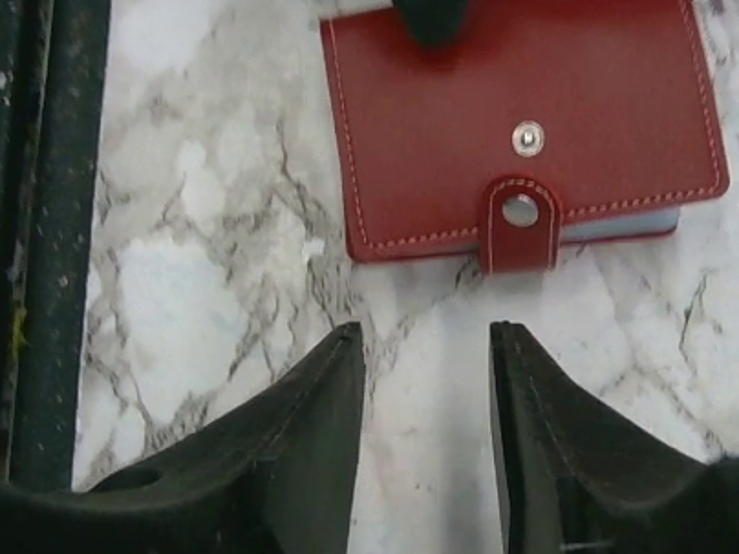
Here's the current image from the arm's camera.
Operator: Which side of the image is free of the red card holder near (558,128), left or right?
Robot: left
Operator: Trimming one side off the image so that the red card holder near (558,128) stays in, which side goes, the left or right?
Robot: left
